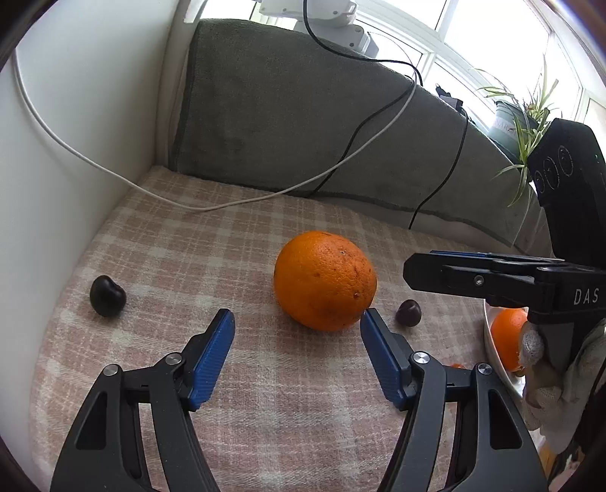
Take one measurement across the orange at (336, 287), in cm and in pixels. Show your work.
Actual span ≈ 6.9 cm
Edge pixels: (277, 258), (370, 304)
Span in pixels = √((370 - 277)² + (304 - 258)²) = 104 px
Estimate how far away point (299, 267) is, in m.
0.139
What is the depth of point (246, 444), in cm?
9.2
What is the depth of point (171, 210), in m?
0.202
